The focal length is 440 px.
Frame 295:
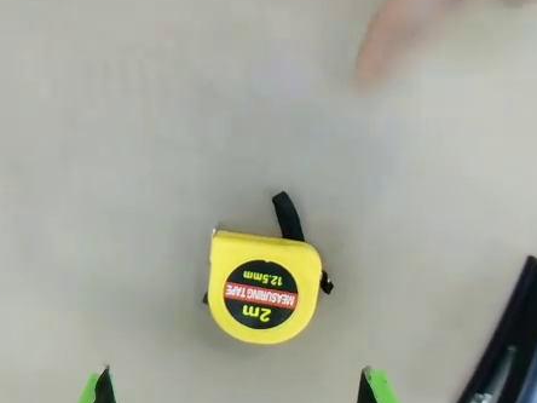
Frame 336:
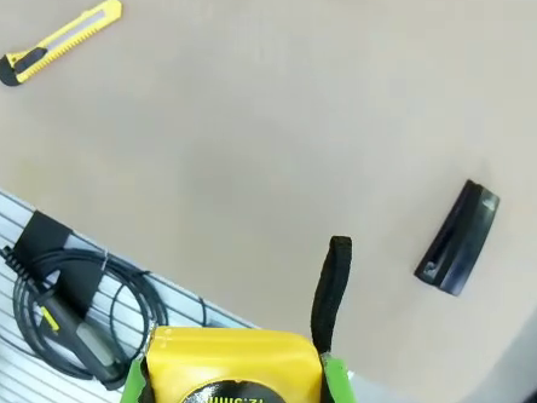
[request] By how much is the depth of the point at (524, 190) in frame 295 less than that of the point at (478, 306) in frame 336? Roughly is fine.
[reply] 23 cm
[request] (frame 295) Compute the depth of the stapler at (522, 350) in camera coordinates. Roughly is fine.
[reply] ~22 cm
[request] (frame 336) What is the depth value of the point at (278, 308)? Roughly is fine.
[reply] ~46 cm
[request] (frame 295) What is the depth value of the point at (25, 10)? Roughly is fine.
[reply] ~22 cm
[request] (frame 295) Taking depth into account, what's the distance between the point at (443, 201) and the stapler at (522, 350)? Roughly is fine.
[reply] ~10 cm
